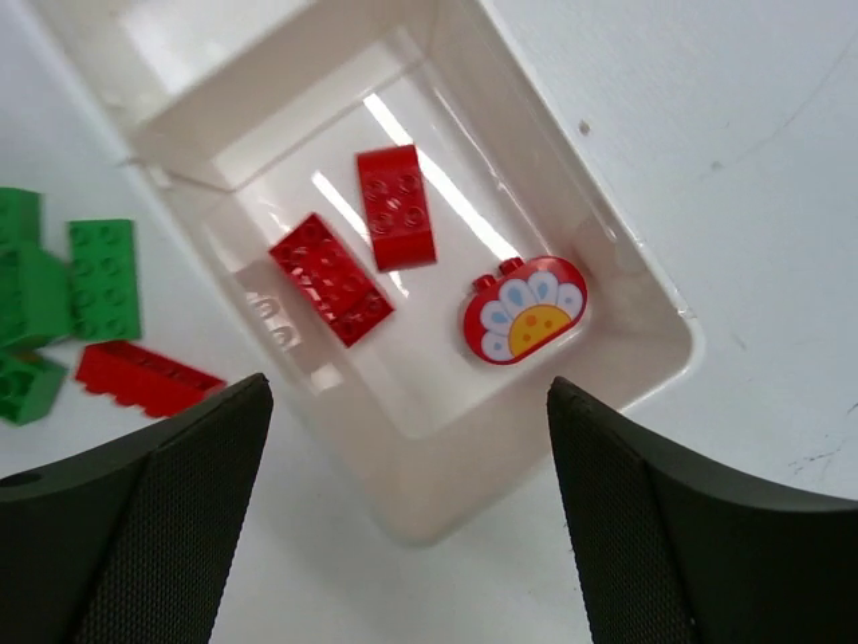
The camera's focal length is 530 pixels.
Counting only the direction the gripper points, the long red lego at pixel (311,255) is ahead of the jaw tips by 4.4 inches.
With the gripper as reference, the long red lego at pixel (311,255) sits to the left.
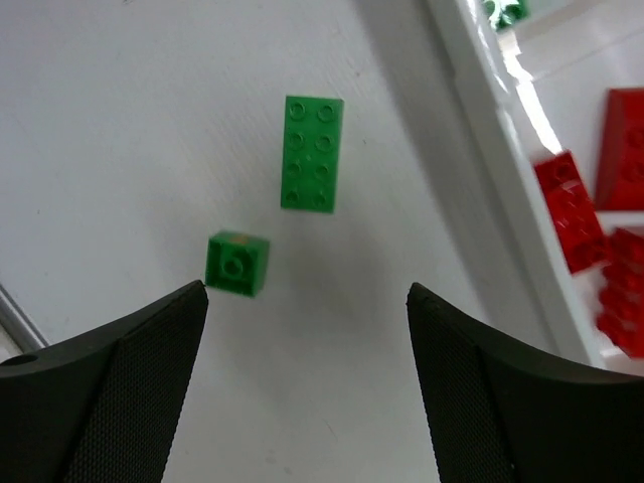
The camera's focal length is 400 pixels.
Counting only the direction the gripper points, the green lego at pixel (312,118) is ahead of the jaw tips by 4.3 inches.
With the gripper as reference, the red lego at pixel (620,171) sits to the right.
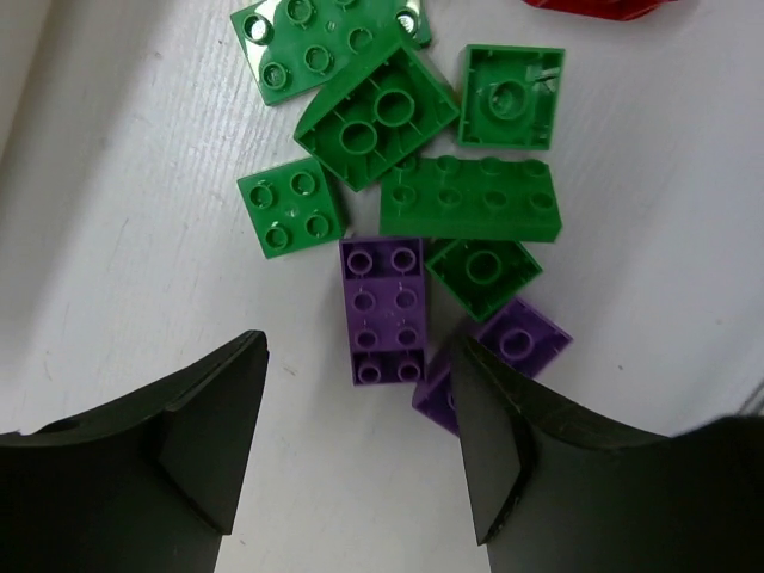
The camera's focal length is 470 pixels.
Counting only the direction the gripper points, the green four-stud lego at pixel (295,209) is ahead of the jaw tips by 2.0 inches.
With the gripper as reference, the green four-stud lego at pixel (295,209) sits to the left.
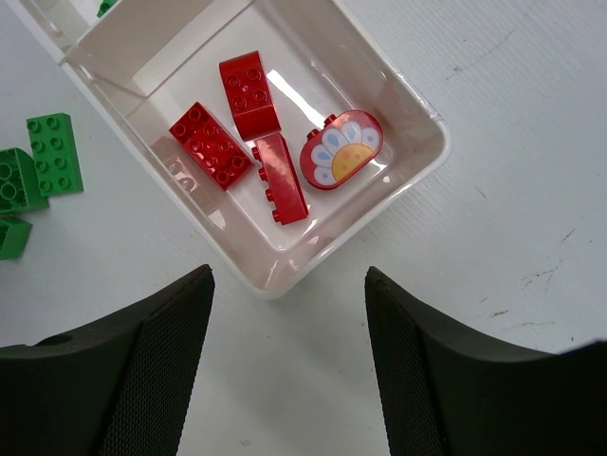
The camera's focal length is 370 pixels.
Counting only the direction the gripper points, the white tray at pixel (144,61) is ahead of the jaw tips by 8.1 inches.
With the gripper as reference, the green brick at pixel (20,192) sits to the left.
